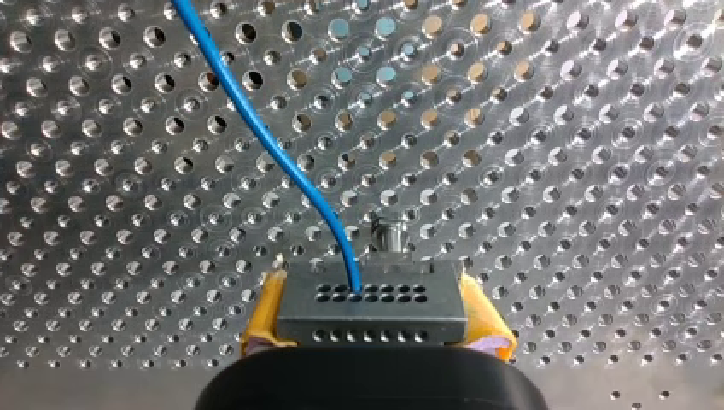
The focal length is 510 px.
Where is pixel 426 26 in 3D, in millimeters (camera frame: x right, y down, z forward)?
(26, -83, 221)

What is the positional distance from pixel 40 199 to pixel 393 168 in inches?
7.19

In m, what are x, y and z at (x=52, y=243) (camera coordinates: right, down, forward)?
(-0.169, 0.013, 0.280)

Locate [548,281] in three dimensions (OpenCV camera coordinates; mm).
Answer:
(101, 34, 282)

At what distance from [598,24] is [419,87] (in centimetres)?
7.9

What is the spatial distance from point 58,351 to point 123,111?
16.9 centimetres

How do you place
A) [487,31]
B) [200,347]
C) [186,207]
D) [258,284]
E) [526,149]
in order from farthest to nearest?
[200,347], [258,284], [186,207], [526,149], [487,31]

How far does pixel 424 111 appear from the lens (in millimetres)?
238

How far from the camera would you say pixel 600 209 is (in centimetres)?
26.0

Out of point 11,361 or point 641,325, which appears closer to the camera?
point 641,325

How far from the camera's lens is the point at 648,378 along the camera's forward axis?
0.315 m

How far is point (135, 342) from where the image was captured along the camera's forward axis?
12.29 inches

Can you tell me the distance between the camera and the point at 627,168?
24.9cm

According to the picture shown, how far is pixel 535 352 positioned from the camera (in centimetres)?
30.7

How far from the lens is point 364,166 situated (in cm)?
25.2

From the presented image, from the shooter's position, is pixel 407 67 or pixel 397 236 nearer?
pixel 407 67

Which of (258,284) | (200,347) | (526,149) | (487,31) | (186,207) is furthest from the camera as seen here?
(200,347)

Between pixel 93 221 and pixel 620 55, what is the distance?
10.55 inches

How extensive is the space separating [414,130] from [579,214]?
96 millimetres

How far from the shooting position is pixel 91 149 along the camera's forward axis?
252 millimetres

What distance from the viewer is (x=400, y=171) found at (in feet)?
0.830

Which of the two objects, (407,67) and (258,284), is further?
(258,284)

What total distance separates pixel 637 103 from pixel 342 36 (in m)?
0.136
